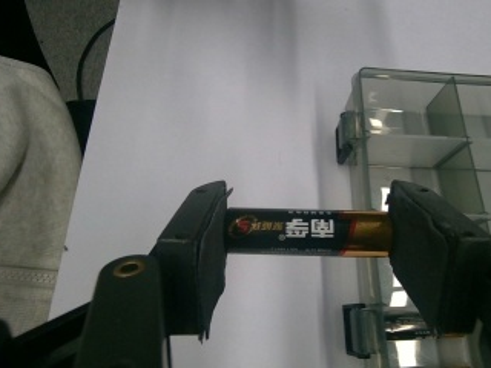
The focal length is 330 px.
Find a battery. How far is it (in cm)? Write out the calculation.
Pixel: (264, 232)
Edge pixels: (307, 255), (309, 211)
Size in pixels = sqrt((309 - 307)^2 + (255 - 211)^2) = 44 px
True size ≈ 1.2 cm
Depth = focal length * true size / size in pixels = 330 * 1.2 / 44 = 9.0 cm
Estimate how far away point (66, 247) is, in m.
0.202
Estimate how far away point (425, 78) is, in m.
0.220
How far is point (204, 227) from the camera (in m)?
0.073
